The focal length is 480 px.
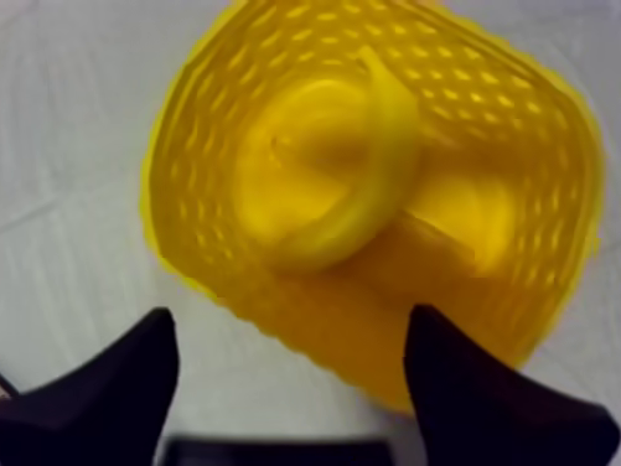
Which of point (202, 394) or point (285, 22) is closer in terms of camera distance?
point (285, 22)

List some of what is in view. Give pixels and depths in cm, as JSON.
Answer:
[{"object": "banana", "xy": [389, 166], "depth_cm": 31.6}]

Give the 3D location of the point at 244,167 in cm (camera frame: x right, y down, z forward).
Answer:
(-4.5, -4.5, 32.7)

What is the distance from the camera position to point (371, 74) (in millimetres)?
299

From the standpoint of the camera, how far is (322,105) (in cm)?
32.4

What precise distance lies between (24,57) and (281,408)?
0.38 m

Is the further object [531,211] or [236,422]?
[236,422]

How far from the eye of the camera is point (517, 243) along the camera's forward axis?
287 millimetres

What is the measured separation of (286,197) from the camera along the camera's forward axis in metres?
0.33

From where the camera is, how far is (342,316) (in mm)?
277

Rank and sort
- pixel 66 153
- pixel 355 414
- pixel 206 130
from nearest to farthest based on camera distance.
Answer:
pixel 206 130, pixel 355 414, pixel 66 153

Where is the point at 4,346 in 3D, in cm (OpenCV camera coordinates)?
(-27.0, 10.0, 35.4)

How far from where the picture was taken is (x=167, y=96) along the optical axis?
8.81 inches

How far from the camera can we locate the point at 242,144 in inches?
12.68

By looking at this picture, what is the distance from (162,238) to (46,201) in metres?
0.19

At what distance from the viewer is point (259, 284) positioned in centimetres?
27.0

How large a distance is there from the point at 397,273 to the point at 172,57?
0.760 ft

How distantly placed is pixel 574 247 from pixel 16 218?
40.8cm
